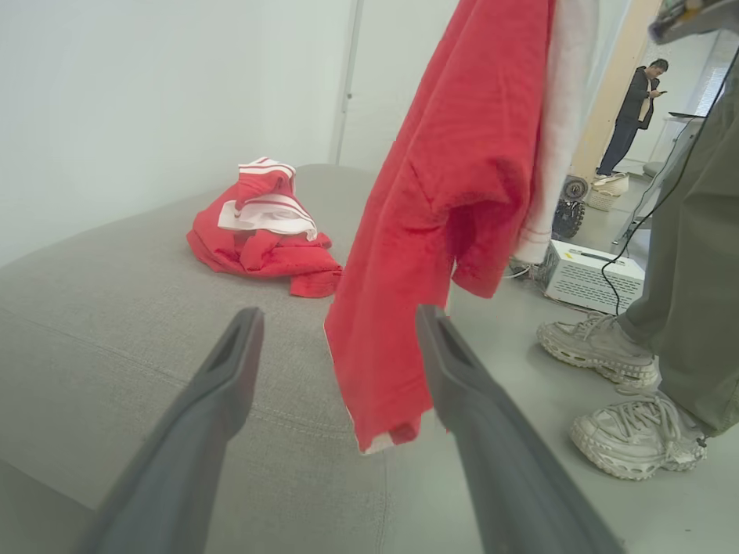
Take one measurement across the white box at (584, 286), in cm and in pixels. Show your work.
Real size ≈ 20.1 cm
Edge pixels: (579, 307), (595, 250)
Apparent size = sqrt((595 - 579)^2 + (307 - 250)^2) = 59 px
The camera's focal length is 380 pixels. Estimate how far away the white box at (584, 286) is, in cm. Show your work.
Depth = focal length * real size / apparent size = 380 * 20.1 / 59 = 129.5 cm
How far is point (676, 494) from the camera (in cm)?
68.0
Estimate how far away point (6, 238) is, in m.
0.572
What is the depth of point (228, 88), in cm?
92.0
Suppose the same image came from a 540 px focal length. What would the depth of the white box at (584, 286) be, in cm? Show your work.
Depth = focal length * real size / apparent size = 540 * 20.1 / 59 = 184.0 cm
